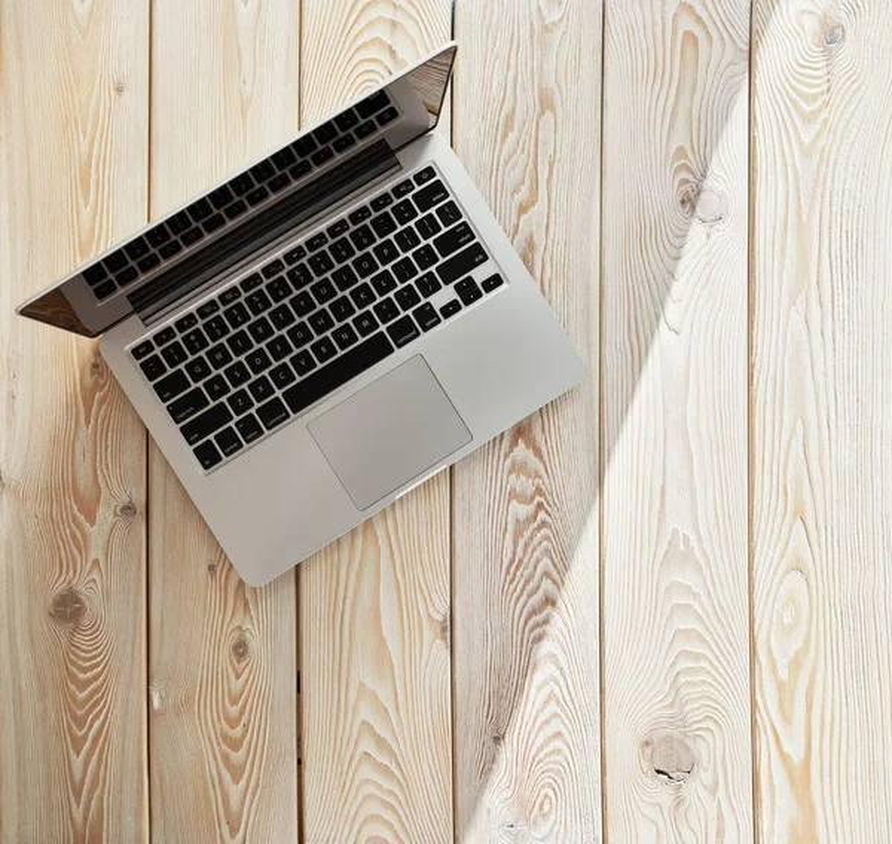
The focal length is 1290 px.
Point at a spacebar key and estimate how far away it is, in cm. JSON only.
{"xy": [338, 373], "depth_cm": 96.3}
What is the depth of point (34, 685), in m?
0.990
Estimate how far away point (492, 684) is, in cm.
100.3
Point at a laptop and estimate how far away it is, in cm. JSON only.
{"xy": [321, 329], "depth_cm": 96.1}
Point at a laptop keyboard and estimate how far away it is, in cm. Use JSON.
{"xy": [314, 318], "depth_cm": 96.0}
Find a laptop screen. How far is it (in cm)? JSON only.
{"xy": [247, 208], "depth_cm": 92.9}
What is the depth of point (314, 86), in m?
1.001
